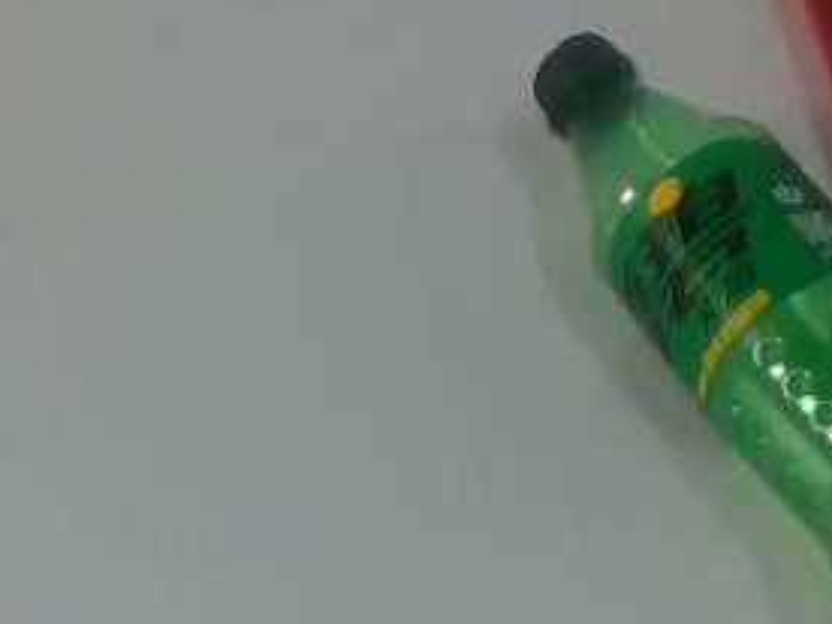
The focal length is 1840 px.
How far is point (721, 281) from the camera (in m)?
0.501
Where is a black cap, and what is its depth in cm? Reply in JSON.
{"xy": [583, 76], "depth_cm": 57.8}
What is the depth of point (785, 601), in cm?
49.0
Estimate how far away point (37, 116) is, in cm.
63.8
